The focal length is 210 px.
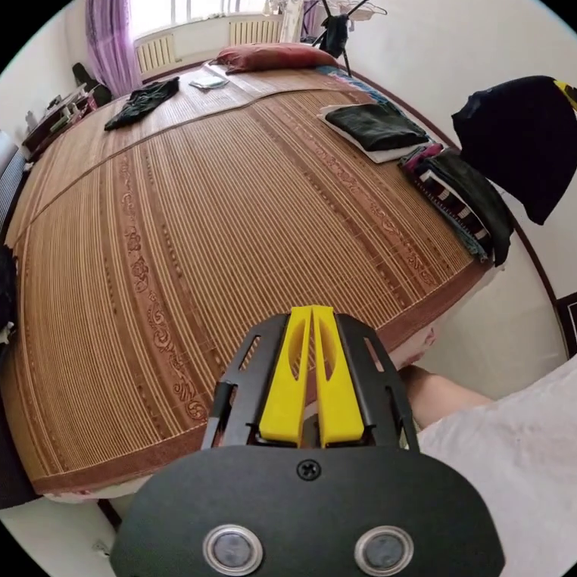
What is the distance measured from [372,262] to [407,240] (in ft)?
0.661

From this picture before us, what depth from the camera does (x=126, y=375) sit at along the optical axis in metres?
0.562

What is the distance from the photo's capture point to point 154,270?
67.3cm

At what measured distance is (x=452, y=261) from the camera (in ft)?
2.418

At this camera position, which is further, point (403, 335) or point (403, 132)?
point (403, 132)

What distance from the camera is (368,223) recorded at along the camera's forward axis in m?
0.763

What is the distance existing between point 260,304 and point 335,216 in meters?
0.428

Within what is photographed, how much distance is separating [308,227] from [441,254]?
56.0cm

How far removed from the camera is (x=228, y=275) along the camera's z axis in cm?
67.8

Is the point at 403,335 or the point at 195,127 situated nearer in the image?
the point at 403,335

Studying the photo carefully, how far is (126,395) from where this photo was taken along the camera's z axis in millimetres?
541

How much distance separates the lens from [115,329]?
607 mm

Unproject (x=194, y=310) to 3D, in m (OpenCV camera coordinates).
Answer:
(-0.297, 0.065, 0.638)

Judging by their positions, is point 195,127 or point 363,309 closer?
point 363,309

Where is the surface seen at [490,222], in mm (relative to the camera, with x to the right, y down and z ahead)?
(859, -313, 644)

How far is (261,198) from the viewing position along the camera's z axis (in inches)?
30.81

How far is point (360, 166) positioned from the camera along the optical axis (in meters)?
0.864

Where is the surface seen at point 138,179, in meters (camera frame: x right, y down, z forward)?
(-0.707, -0.519, 0.806)

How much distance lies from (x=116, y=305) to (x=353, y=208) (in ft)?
3.125

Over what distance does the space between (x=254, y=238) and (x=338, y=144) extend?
671 millimetres

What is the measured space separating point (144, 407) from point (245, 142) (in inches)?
45.16
